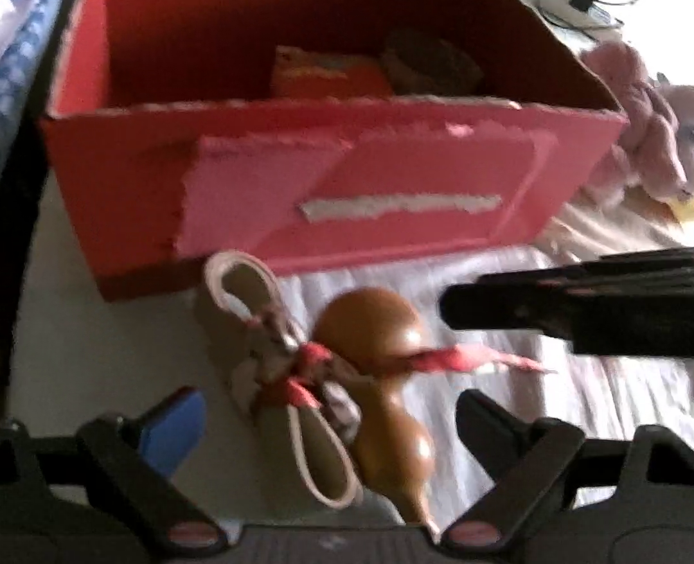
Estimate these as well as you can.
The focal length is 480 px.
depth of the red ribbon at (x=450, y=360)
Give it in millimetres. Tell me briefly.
The scene depth at the red ribbon at (x=450, y=360) is 189mm.
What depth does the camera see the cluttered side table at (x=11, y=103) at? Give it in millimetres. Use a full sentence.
The picture puts the cluttered side table at (x=11, y=103) at a depth of 333mm.
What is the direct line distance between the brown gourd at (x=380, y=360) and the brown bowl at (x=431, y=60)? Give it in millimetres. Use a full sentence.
The brown gourd at (x=380, y=360) and the brown bowl at (x=431, y=60) sit about 283mm from each other.
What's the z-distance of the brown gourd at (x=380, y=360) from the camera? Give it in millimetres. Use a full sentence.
Seen from the camera, the brown gourd at (x=380, y=360) lies at a depth of 193mm.
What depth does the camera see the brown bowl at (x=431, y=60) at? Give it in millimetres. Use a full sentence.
Measured from the camera, the brown bowl at (x=431, y=60) is 366mm away.
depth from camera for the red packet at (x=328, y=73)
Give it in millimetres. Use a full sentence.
In camera coordinates, the red packet at (x=328, y=73) has a depth of 315mm.
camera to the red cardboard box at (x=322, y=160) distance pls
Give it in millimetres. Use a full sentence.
The distance from the camera to the red cardboard box at (x=322, y=160) is 196mm.
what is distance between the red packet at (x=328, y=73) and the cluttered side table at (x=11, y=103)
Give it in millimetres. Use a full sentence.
Measured in 3D, the distance from the red packet at (x=328, y=73) to the cluttered side table at (x=11, y=103) is 292mm.
